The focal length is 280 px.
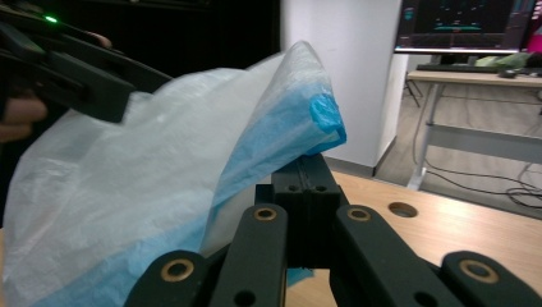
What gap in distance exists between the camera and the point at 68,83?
14.5cm

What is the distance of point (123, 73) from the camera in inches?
7.99

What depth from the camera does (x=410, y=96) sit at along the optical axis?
388.3 cm

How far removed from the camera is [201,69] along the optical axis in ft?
5.055

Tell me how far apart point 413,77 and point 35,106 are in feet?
5.128

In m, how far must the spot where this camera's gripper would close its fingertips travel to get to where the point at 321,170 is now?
0.020

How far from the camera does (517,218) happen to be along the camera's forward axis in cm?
47.3

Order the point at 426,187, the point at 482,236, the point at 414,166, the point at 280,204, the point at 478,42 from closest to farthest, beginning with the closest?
the point at 280,204 < the point at 482,236 < the point at 478,42 < the point at 426,187 < the point at 414,166

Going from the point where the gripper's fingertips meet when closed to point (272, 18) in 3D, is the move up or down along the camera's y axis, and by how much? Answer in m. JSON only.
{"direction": "up", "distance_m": 0.716}

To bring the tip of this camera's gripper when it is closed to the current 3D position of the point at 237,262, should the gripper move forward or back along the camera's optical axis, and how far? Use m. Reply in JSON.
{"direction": "back", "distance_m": 0.059}

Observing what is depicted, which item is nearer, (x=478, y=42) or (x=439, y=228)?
(x=439, y=228)

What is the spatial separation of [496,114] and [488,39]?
216.2cm

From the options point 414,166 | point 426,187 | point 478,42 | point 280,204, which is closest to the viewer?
point 280,204

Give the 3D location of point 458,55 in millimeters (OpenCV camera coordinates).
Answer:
(1057, -548, 1552)

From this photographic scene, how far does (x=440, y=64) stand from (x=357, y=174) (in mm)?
855

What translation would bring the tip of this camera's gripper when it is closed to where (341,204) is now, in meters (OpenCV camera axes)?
(0.012, 0.008, -0.032)

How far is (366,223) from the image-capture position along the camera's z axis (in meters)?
0.067

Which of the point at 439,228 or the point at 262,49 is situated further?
the point at 262,49

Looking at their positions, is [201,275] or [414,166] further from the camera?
[414,166]

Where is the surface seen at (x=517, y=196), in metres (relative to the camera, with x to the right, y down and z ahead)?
(1.497, 0.262, 1.674)

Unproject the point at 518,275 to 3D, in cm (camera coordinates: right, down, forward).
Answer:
(32.3, 15.9, 36.0)

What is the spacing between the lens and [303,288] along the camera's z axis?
1.126ft

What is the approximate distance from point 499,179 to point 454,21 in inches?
43.99

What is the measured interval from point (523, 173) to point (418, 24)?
1.306 meters

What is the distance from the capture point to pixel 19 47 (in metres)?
0.139

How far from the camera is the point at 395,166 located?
206.8 cm

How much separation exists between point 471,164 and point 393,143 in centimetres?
58.5
